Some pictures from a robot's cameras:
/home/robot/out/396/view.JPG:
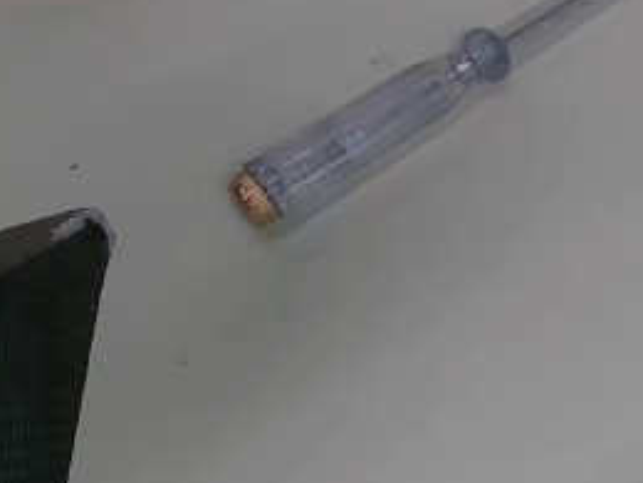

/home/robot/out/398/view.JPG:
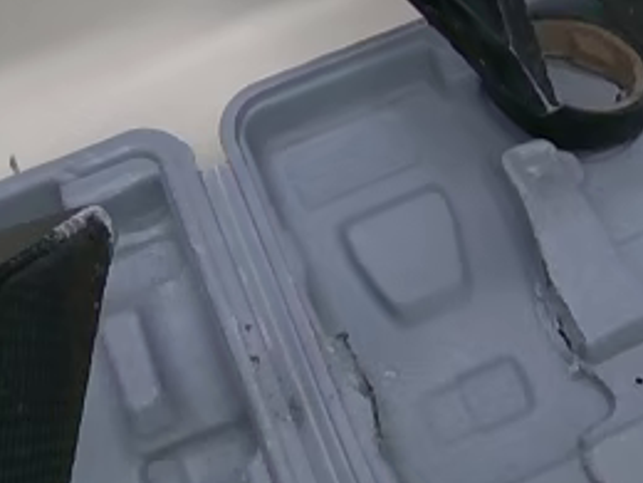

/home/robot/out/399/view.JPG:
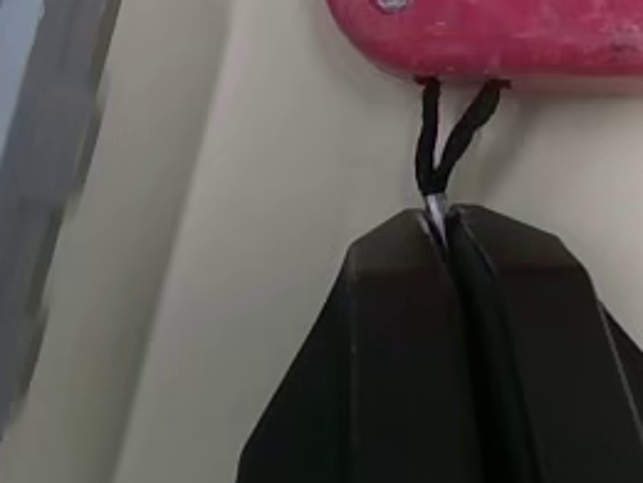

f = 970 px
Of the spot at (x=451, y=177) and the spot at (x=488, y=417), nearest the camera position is the spot at (x=488, y=417).
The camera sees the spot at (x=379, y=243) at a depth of 9.1 cm.
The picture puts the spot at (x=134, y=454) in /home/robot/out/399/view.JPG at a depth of 11.2 cm.
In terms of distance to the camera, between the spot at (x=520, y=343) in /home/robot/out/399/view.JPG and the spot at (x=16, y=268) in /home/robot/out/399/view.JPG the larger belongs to the spot at (x=16, y=268) in /home/robot/out/399/view.JPG.
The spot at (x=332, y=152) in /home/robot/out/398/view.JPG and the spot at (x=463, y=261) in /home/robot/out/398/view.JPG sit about 4.7 cm from each other.
